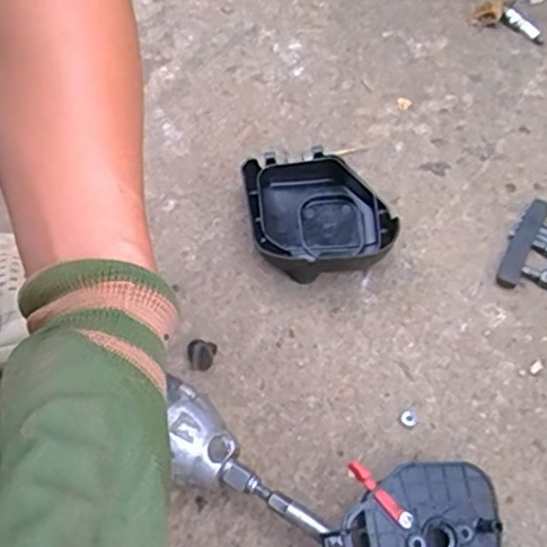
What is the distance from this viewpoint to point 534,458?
0.440m

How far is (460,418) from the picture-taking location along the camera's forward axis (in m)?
0.456

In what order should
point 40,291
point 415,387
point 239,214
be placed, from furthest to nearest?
point 239,214 → point 415,387 → point 40,291

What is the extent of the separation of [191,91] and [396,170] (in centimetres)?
21.9

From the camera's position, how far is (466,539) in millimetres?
390

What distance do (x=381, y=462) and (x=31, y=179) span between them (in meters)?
0.295

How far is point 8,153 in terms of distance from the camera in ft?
0.907

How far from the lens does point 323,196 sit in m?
0.554

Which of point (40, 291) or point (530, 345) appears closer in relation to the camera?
point (40, 291)

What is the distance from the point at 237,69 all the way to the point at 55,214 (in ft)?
1.464

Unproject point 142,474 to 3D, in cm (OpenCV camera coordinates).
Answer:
(-4.0, 6.1, 20.1)

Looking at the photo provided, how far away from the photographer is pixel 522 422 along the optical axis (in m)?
0.454

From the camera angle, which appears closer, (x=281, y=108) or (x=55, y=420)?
(x=55, y=420)

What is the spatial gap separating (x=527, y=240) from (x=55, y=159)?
0.389 meters

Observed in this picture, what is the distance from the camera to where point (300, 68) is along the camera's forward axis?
0.656m

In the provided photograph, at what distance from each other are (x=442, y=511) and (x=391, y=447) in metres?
0.063

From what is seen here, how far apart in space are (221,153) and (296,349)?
0.206 meters

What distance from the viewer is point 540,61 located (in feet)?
2.108

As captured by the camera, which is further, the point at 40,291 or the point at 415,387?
the point at 415,387

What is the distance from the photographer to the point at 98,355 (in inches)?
8.19

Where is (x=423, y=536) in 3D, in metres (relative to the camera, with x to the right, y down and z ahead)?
(0.085, 0.150, 0.386)

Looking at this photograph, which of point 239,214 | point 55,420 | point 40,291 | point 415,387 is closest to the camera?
point 55,420

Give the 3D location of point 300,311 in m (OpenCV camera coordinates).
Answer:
(0.020, 0.029, 0.505)
